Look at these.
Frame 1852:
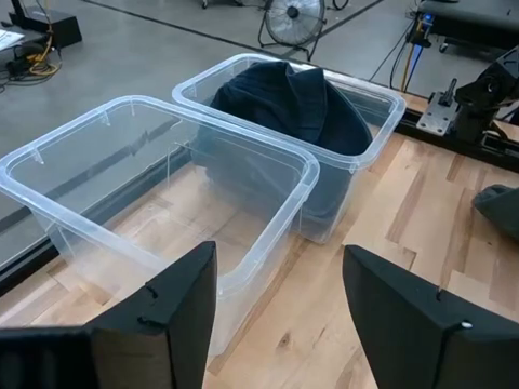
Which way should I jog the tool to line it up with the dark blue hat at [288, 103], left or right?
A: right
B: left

A

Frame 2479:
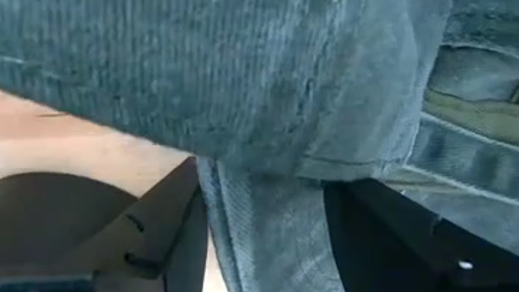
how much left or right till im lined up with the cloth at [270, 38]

0.004m to the left

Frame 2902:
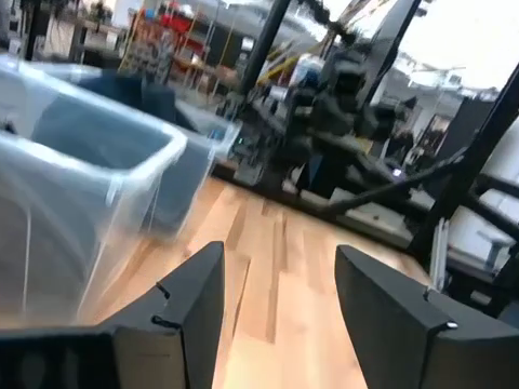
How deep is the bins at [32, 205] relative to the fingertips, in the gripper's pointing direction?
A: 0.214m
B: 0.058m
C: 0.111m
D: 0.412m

C

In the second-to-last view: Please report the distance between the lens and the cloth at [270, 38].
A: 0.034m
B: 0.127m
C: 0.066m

C

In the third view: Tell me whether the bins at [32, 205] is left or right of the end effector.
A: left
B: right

A

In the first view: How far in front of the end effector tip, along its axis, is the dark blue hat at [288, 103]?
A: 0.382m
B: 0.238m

A

